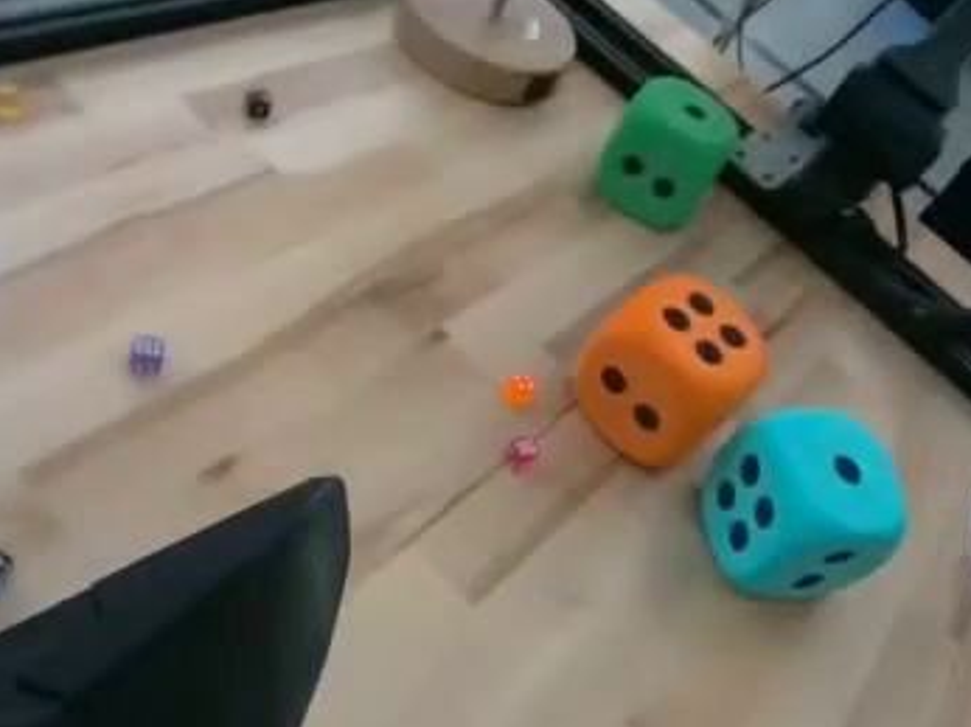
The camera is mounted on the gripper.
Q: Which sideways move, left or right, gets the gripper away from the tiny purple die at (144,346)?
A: Right
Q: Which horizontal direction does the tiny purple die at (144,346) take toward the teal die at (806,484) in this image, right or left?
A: Right
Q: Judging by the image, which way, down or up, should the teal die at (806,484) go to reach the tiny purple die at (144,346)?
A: Up
